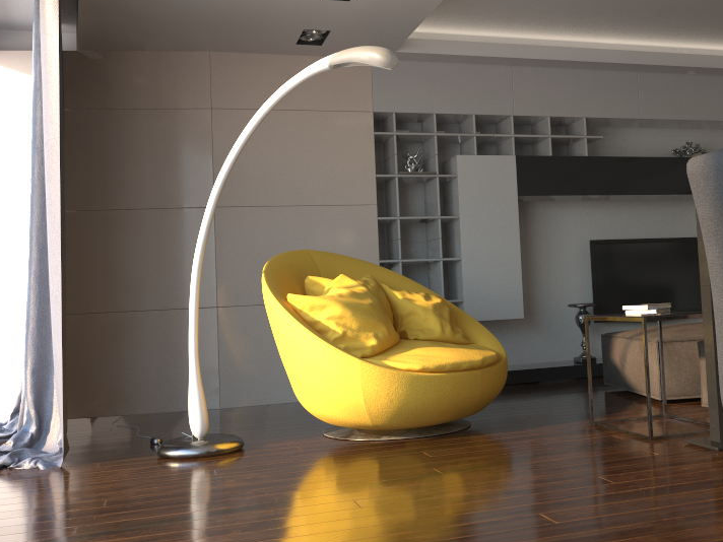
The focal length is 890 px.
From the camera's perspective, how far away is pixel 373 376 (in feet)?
13.7

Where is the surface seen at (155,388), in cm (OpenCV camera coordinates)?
(-138, 79, 635)

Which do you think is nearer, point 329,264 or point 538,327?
point 329,264

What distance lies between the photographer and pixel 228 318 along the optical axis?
21.0 ft

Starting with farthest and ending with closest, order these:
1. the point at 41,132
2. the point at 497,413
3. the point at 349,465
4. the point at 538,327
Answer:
the point at 538,327
the point at 497,413
the point at 41,132
the point at 349,465

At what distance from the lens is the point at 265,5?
17.9ft

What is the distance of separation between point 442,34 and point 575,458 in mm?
4008

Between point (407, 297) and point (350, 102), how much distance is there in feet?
6.89

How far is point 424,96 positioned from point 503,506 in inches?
173

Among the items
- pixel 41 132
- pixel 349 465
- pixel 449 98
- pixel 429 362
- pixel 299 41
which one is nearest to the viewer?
pixel 349 465

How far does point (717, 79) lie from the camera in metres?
7.35

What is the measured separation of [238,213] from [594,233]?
302cm

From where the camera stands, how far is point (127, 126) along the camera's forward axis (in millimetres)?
6396

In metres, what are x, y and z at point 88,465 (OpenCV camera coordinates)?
(-1.24, 0.89, 4.36)

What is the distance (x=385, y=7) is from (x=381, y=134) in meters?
1.33

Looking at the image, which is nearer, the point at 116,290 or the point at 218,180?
the point at 218,180

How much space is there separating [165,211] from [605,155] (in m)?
3.67

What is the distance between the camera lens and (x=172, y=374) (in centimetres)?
636

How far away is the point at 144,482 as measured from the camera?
3.83m

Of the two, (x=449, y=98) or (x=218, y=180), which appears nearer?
(x=218, y=180)

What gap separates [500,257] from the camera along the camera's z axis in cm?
685

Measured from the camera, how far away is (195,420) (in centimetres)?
450

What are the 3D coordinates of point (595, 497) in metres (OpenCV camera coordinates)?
(0.78, 0.76, 2.94)
